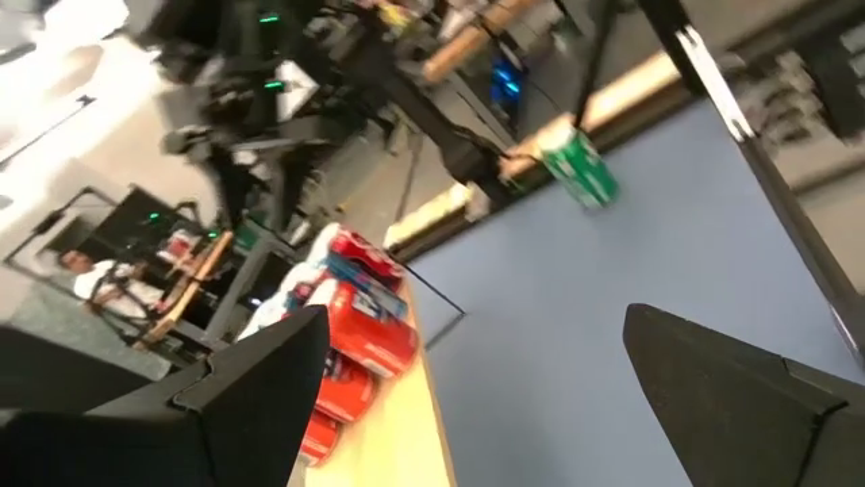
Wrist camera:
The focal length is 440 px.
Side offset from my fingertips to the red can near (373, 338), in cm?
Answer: left by 8.1 cm
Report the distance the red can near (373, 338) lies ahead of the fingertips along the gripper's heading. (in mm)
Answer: 321 mm
